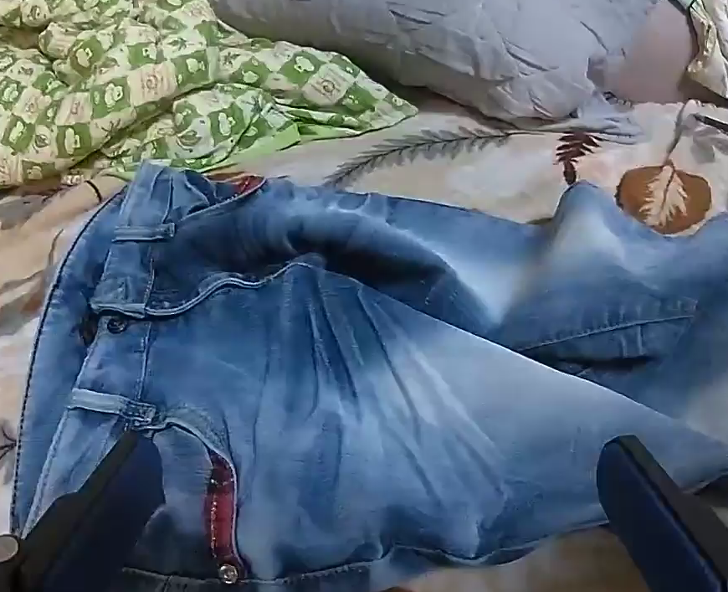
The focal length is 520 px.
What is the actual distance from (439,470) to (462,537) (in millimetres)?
41

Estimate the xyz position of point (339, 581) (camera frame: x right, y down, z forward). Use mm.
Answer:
(-12, 129, 207)

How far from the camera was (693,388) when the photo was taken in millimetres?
277

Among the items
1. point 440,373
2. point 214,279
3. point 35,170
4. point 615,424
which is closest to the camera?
point 615,424

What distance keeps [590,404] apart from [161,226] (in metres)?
0.324

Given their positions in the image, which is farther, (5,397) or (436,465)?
(5,397)

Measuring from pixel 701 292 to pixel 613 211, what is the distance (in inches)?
4.13

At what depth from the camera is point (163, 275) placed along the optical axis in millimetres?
356

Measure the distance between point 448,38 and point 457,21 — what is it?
0.023m

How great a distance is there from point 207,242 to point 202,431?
0.145 metres

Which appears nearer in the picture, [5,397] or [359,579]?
[359,579]

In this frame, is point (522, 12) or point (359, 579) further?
point (522, 12)

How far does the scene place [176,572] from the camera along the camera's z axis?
0.674 ft

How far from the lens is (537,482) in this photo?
8.72 inches

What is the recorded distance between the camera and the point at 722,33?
560 millimetres

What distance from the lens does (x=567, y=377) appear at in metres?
0.264

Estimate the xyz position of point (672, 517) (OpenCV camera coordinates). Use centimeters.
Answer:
(5.4, 4.0, 7.3)

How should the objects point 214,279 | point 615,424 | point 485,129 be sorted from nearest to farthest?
point 615,424
point 214,279
point 485,129

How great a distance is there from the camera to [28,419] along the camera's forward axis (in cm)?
24.1

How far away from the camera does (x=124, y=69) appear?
0.455 meters

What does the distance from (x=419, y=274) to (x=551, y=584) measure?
0.194m

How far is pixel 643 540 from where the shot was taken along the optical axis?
82mm

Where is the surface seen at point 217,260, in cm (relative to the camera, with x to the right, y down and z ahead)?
(-10.0, -2.4, 34.2)
